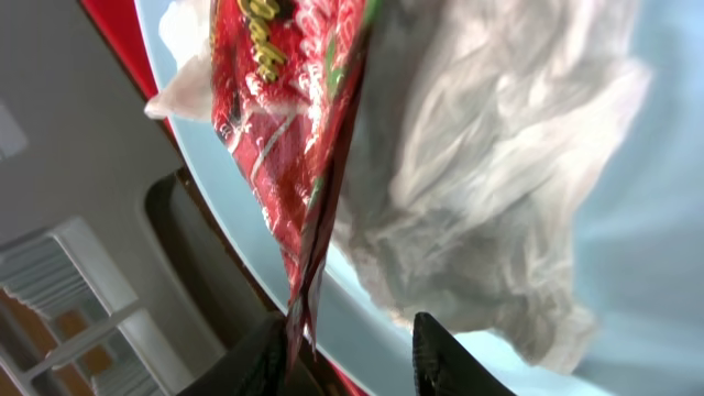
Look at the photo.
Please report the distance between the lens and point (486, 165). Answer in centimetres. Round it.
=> 7
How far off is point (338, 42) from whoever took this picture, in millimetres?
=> 62
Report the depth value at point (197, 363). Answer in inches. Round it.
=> 7
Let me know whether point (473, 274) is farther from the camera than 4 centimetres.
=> yes
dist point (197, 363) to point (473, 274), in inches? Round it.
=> 6
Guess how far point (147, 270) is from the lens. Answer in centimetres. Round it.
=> 17
